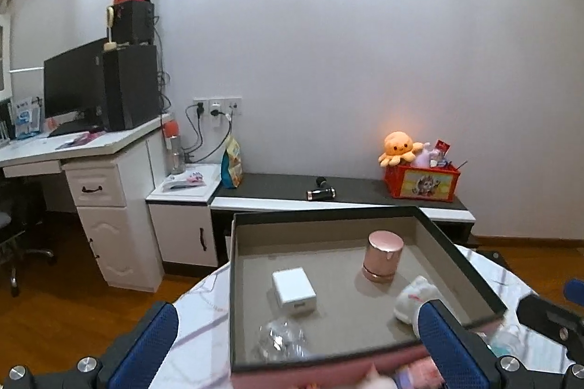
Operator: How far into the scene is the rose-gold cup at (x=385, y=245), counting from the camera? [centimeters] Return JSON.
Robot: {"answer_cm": 34.3}
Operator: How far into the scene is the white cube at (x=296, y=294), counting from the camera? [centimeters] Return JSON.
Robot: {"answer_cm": 30.8}
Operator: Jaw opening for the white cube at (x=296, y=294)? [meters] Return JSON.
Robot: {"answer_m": 0.041}
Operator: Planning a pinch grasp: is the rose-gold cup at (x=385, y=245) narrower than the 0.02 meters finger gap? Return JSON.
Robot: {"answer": false}
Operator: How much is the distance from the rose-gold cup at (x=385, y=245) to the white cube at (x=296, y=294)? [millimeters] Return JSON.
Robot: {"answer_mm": 125}
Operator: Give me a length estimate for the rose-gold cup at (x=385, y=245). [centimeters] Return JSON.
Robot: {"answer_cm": 6.7}
